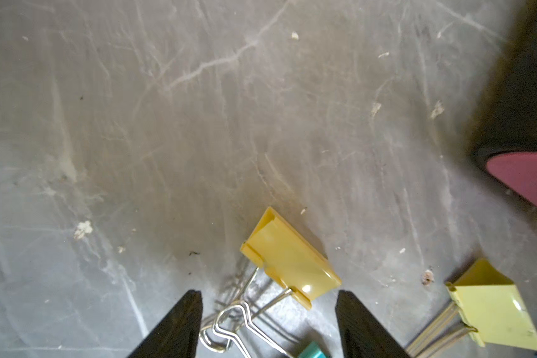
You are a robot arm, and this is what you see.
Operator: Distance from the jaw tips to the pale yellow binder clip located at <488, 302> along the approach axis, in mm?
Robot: 27 mm forward.
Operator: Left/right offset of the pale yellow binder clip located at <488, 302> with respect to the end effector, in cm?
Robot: Roughly 14.6 cm to the right for the pale yellow binder clip located at <488, 302>.
